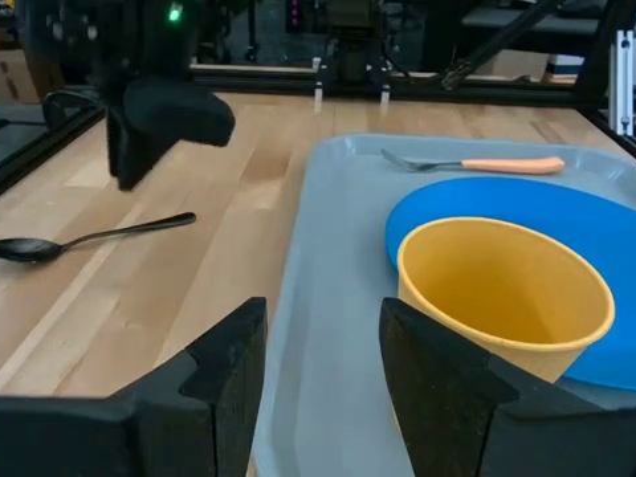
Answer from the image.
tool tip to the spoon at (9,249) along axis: 213 millimeters
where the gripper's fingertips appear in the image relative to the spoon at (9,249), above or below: below
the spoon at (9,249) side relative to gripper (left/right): left
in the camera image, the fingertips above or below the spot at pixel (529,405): above
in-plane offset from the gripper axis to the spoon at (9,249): left 225 millimeters; down 64 millimeters
